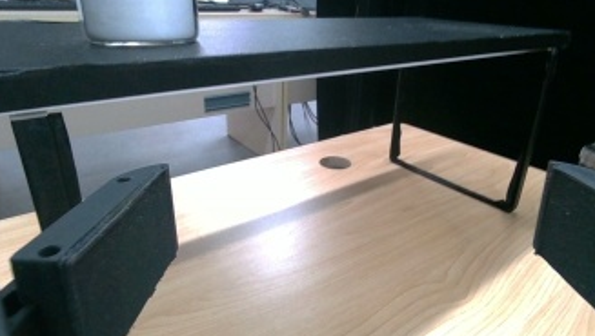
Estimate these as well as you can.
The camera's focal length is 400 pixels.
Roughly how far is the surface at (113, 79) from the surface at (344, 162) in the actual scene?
roughly 638 mm
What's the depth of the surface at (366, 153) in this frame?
Maybe 810 mm.
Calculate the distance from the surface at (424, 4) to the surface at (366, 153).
approx 1003 mm
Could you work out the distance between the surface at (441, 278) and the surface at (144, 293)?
425 mm or so.
